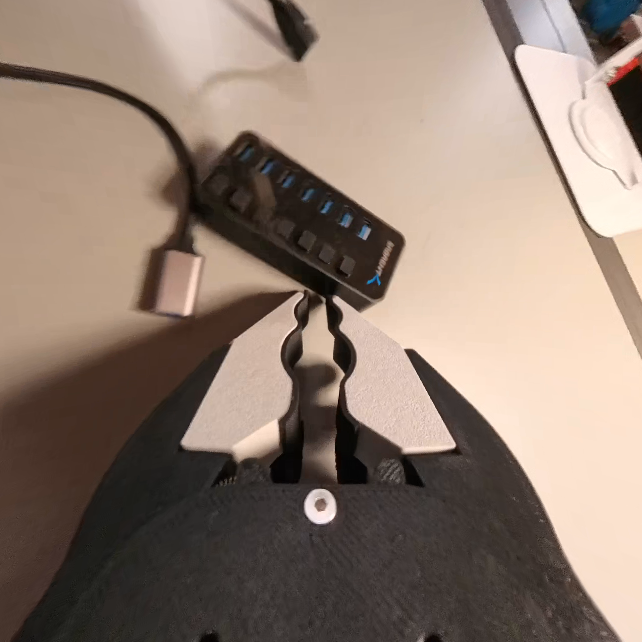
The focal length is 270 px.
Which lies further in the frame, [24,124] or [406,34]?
[406,34]

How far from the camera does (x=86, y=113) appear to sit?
0.138 meters

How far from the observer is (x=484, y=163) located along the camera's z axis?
236 mm

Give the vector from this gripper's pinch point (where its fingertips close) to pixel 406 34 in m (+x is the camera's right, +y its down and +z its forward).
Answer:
(0.077, -0.238, 0.083)

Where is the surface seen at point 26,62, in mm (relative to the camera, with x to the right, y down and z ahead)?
(-146, -128, 133)

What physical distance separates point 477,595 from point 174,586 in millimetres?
46

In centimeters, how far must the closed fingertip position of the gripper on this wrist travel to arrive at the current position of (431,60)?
25.7

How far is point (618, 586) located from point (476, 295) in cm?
22.3

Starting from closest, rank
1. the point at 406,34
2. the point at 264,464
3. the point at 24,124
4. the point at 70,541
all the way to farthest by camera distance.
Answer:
the point at 264,464, the point at 70,541, the point at 24,124, the point at 406,34

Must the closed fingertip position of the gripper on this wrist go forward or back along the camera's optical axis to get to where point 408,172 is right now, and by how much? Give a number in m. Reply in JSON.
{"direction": "forward", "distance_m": 0.050}

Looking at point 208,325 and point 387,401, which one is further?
point 208,325

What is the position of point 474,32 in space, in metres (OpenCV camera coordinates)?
(0.155, -0.292, 0.273)

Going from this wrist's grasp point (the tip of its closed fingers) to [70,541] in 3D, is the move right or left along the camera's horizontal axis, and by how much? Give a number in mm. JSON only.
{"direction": "left", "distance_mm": 95}

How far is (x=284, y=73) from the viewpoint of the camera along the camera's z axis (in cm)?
18.4

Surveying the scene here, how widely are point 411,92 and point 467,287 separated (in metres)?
0.170

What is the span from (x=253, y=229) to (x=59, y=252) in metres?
0.087

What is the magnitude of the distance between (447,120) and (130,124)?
9.38 inches

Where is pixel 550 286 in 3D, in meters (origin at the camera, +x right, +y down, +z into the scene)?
(0.197, -0.029, 0.231)

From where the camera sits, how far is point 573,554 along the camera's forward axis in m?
0.180

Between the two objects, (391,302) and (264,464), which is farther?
(391,302)

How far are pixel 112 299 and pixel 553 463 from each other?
11.48 inches

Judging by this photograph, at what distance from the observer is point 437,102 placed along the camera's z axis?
23.2 cm

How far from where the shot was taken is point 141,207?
13.7cm

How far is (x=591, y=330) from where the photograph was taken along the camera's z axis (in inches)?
9.30

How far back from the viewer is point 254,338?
0.100 metres

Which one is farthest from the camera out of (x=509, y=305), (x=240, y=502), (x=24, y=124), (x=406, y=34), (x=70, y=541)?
(x=406, y=34)

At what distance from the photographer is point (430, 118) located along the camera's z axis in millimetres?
225
